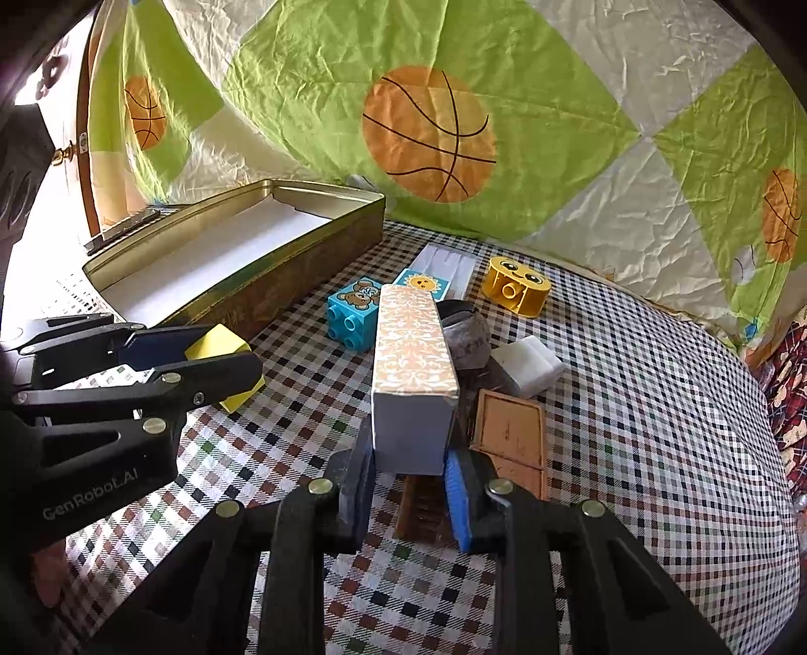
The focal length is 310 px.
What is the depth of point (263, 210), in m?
0.350
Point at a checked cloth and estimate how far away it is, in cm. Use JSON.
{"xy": [656, 419], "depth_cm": 18.7}
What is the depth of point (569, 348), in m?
0.236
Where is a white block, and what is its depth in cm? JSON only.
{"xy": [528, 367], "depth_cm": 18.4}
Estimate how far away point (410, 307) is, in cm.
12.7
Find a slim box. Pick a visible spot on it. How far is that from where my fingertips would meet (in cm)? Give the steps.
Where the fingertips would meet: at (409, 431), depth ≈ 12.9 cm
Slim box: at (416, 390), depth ≈ 8.5 cm
Ahead = object depth − fingertip depth = 8.5 − 12.9 = -4.4 cm
Right of the fingertips ≈ 0.1 cm
Down from the fingertips ≈ -2.4 cm
Straight-line distance = √(ahead² + right² + down²) = √((-4.4)² + 0.1² + (-2.4)²) = 5.0 cm
